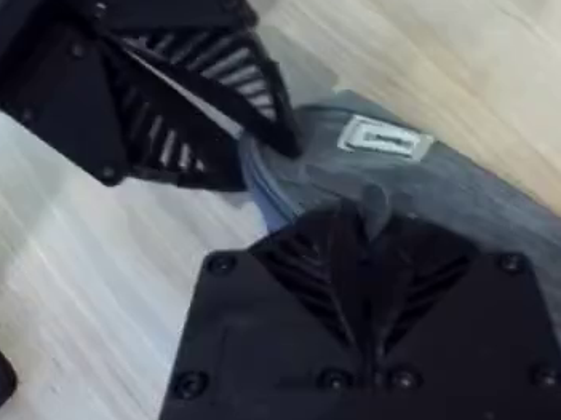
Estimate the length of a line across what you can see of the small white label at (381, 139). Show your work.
Actual size ≈ 3.7 cm
Opposite edges: (344, 131), (428, 150)
Size in the image = √((428 − 344)² + (150 − 131)²) = 86 px
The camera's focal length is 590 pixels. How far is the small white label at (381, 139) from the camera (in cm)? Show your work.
Depth = focal length × actual size ÷ size in the image = 590 × 3.7 ÷ 86 = 25.4 cm
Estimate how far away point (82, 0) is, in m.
0.204
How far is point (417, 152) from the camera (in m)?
0.242
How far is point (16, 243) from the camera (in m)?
0.340
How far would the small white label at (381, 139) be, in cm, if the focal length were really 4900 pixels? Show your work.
Depth = focal length × actual size ÷ size in the image = 4900 × 3.7 ÷ 86 = 210.8 cm
